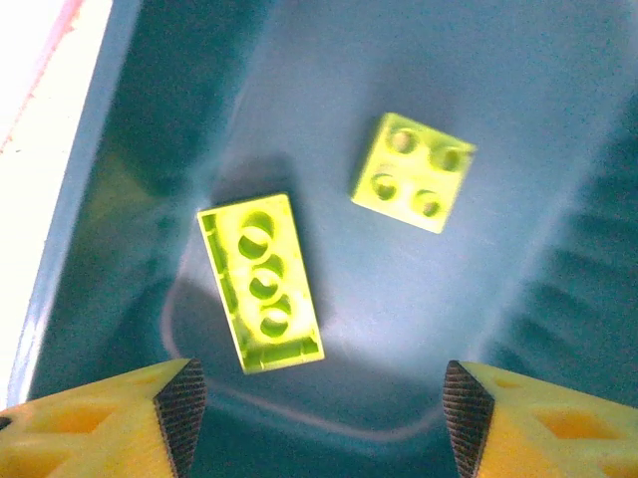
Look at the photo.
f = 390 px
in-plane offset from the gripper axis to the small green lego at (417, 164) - 1.2 inches to the right; 1.4 inches up
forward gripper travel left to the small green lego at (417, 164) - 2.3 inches
